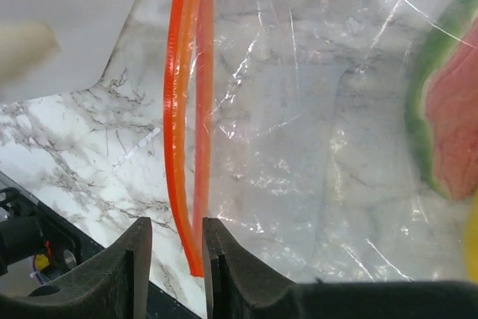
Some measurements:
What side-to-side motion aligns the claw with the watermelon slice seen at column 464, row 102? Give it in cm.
Looks like 12.7 cm to the right.
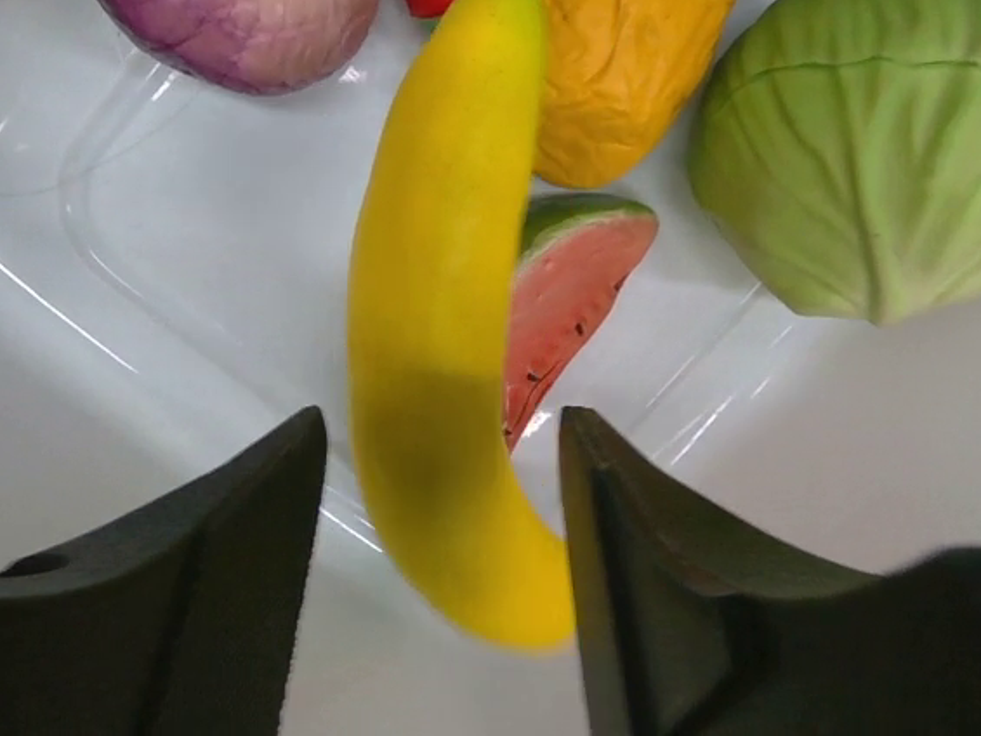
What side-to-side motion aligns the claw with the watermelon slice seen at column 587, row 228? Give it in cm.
Looks like 4.0 cm to the right.
